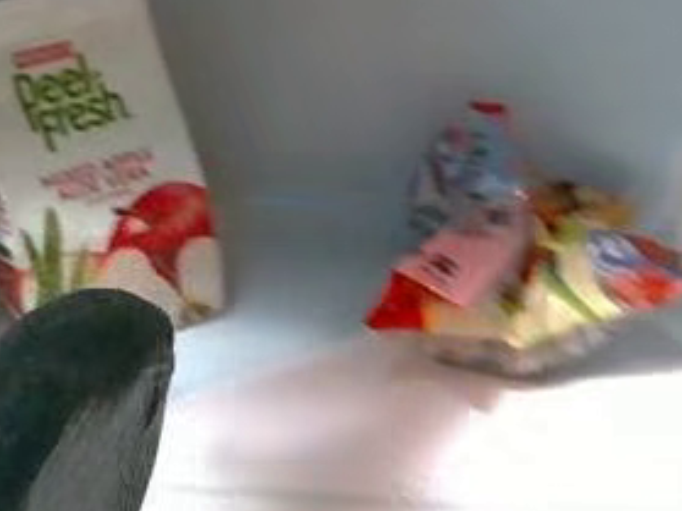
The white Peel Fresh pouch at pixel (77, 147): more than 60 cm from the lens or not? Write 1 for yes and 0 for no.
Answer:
0
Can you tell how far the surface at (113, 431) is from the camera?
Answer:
8.3 cm
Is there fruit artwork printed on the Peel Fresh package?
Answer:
Yes, there is.
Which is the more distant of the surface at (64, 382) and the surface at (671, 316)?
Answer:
The surface at (671, 316)
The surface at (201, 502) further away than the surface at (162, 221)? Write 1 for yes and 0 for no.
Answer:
0
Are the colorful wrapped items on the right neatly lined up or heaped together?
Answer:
Heaped together
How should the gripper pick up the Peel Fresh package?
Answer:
Grip it gently by its sides and keep it upright, so it doesn't get crushed or spill.
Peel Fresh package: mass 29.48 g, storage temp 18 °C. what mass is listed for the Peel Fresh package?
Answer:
Its listed mass is 29.48 g.
